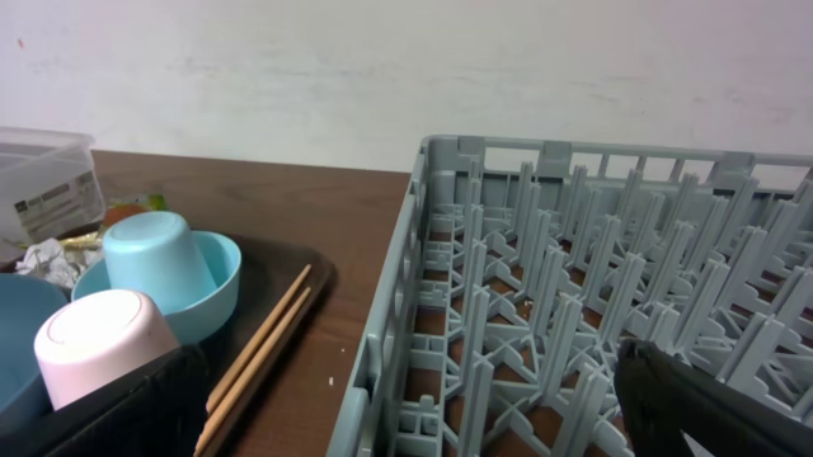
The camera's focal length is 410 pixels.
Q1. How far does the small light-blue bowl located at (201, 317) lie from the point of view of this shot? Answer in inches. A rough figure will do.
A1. 12 in

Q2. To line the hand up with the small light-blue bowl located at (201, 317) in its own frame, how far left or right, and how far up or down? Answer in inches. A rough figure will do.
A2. left: 6 in, then down: 4 in

